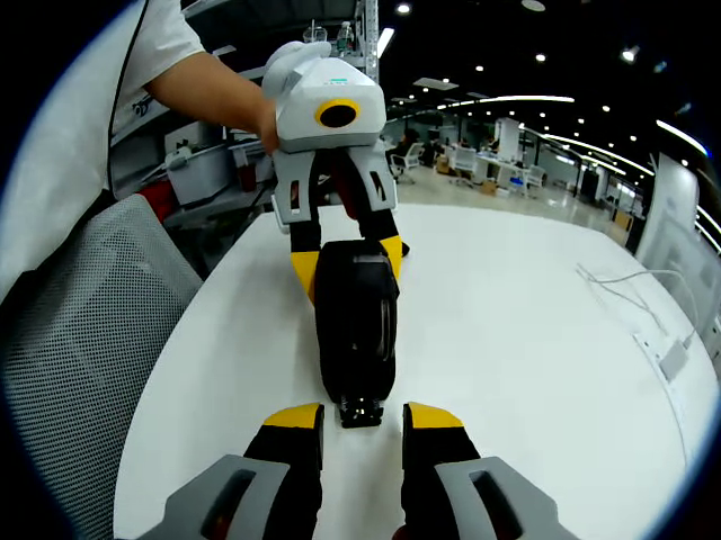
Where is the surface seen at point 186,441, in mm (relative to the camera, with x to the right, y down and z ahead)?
(-128, 113, 110)

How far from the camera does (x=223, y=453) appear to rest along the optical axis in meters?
0.110

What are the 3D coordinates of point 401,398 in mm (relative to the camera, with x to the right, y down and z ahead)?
(27, 79, 153)

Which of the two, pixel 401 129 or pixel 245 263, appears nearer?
pixel 245 263

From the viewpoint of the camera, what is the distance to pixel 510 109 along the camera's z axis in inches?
130.94

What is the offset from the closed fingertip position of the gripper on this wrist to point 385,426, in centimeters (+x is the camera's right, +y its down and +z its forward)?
(1.1, 2.9, 1.0)

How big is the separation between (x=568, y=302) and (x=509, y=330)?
125 millimetres

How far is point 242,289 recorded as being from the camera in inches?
10.24

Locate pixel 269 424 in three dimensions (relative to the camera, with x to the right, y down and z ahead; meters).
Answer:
(-0.038, 0.056, 0.080)

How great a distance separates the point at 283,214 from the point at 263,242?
0.224 meters

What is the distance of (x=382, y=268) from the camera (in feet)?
0.404

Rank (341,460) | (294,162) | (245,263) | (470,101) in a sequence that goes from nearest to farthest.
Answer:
(341,460) → (294,162) → (245,263) → (470,101)

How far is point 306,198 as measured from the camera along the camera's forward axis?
0.166 meters

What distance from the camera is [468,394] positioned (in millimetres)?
149

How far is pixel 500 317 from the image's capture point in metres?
0.210

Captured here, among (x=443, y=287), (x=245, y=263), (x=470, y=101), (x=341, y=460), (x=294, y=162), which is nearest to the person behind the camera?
(x=341, y=460)

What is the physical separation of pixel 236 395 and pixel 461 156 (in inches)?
183.28

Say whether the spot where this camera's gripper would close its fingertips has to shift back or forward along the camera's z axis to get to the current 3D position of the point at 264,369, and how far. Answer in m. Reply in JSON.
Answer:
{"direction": "forward", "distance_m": 0.045}

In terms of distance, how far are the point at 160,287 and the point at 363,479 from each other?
0.299m

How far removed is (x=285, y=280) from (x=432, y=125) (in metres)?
5.709

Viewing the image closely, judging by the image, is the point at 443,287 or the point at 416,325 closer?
the point at 416,325

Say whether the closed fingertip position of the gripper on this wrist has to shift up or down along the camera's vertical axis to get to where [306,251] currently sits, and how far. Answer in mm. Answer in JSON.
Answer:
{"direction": "up", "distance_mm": 88}

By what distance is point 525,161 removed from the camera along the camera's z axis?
3751mm

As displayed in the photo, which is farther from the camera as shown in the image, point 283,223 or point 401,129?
point 401,129

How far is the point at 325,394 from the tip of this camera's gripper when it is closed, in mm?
46

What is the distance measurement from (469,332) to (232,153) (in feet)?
4.741

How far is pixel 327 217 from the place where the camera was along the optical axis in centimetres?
46.0
